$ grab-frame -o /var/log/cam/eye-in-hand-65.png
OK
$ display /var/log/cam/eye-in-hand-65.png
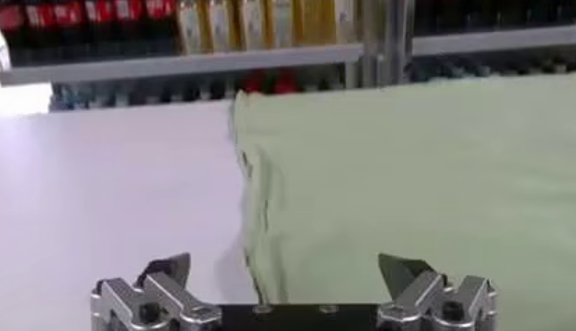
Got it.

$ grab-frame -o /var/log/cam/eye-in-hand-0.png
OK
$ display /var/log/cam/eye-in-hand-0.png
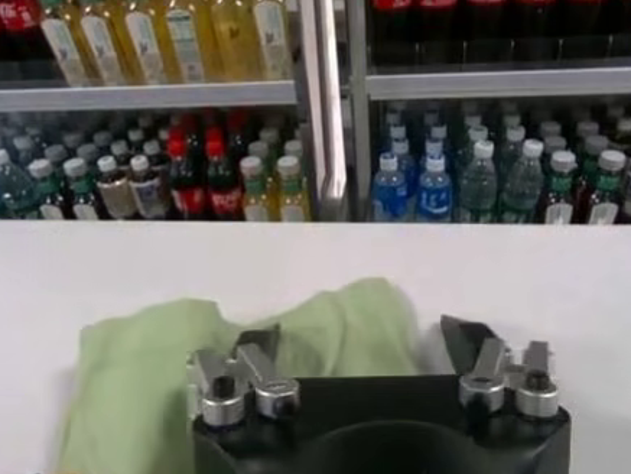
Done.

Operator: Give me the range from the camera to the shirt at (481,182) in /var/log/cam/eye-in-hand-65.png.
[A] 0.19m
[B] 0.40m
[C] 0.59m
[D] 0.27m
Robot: B
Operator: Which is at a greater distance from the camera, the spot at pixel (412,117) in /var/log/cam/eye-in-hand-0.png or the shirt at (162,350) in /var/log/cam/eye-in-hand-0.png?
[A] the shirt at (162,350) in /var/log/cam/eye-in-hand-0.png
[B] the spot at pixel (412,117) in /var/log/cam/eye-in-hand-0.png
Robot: B
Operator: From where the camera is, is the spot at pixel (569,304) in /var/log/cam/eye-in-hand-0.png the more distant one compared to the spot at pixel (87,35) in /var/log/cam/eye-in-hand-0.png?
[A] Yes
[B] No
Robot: B
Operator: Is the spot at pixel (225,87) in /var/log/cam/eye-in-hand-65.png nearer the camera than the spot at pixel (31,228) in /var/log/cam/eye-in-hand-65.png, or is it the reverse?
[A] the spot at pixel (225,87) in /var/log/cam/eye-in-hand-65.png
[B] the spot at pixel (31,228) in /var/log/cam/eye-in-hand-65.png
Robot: B
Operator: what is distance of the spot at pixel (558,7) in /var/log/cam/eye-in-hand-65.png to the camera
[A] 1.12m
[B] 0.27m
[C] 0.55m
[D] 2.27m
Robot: A
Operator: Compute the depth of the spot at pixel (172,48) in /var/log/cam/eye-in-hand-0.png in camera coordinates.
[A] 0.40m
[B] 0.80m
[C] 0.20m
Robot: B
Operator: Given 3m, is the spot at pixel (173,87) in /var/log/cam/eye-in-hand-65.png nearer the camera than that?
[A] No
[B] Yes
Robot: B
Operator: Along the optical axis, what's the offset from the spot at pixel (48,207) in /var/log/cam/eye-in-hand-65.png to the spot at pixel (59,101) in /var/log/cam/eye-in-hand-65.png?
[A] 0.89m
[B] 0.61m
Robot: A
